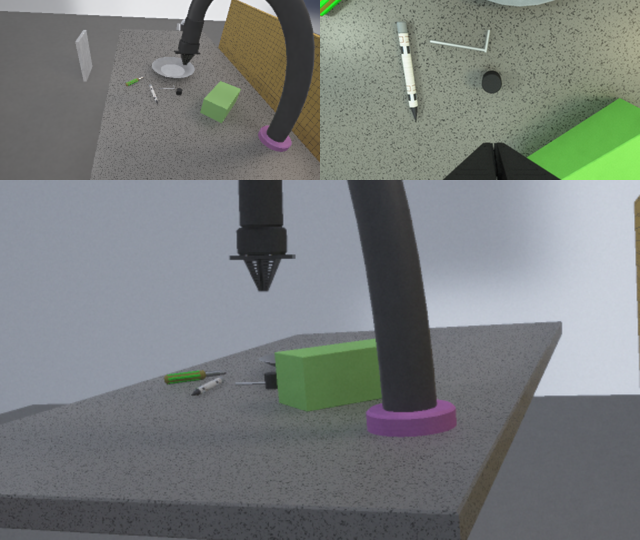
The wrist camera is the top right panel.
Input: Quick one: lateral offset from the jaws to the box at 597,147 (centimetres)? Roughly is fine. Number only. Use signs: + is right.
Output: 12
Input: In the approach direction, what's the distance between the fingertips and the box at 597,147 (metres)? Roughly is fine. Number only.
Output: 0.08
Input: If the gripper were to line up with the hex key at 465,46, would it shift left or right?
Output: left
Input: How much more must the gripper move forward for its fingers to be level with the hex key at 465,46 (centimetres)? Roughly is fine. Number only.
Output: 14
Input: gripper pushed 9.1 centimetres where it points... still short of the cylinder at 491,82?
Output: yes
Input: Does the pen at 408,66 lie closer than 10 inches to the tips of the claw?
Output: yes
